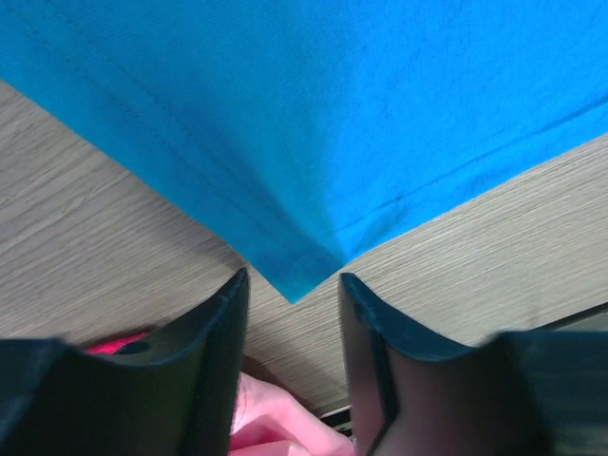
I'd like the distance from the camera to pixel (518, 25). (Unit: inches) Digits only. 3.8
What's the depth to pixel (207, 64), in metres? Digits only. 0.088
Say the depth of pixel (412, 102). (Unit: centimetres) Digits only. 10.7
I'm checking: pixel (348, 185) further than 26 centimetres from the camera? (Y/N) N
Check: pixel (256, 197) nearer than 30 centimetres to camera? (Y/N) Y
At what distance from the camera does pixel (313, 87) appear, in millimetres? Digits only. 98
